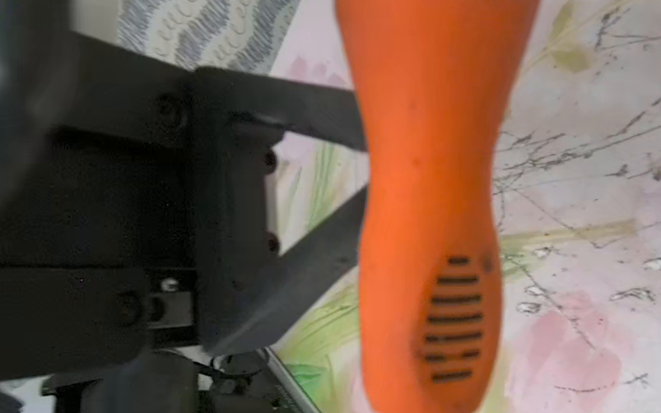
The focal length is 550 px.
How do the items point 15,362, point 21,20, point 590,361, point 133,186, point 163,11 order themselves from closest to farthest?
point 21,20 → point 15,362 → point 133,186 → point 590,361 → point 163,11

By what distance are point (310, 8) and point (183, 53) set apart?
13.6 centimetres

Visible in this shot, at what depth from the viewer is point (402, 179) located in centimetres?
6.8

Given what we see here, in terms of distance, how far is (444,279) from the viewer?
6.8cm

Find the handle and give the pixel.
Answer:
(433,136)

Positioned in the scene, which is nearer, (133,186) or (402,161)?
(402,161)

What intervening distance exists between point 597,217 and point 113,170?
0.237 m

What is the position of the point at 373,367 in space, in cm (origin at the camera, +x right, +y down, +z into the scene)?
(0.6, 2.0, 7.2)

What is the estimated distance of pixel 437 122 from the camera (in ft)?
0.216

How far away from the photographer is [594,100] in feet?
0.993

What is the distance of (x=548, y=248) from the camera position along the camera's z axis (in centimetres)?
29.5

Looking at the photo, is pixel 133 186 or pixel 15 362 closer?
pixel 15 362

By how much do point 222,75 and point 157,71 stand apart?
0.050ft

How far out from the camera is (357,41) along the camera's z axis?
7.0 centimetres

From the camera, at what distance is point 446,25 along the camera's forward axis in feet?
0.209

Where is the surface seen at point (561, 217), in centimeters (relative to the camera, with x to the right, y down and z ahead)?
(13.0, 0.6, 29.5)

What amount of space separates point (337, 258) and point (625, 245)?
0.673ft

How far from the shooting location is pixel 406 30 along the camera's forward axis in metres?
0.065
